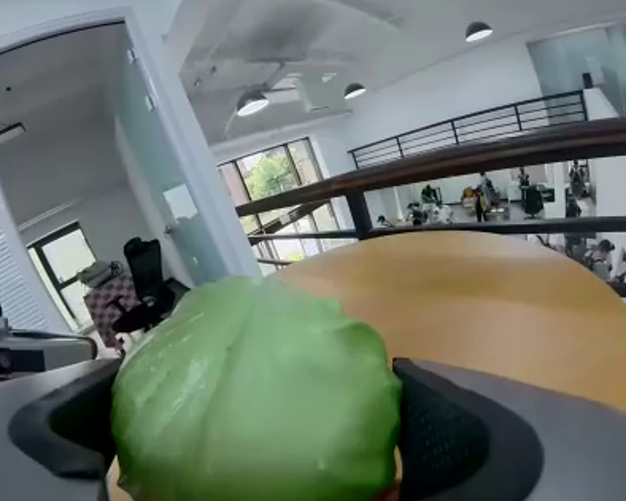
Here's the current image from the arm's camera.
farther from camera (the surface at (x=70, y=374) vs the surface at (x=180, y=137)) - the surface at (x=180, y=137)
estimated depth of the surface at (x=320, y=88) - 3.86 m
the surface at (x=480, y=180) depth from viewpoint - 4.79 m
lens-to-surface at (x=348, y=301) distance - 0.57 m
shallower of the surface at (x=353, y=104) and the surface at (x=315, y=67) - the surface at (x=315, y=67)
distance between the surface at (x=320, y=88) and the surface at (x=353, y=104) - 2.45 m
